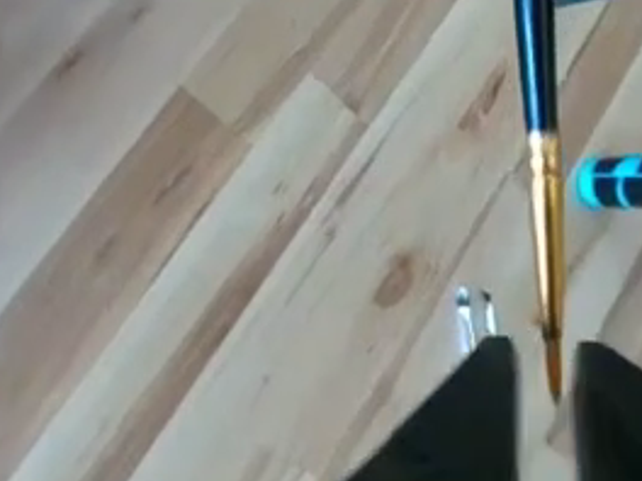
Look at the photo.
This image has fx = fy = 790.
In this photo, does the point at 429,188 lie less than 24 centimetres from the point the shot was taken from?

no

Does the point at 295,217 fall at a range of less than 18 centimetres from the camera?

no

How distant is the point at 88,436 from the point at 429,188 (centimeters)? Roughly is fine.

21 centimetres

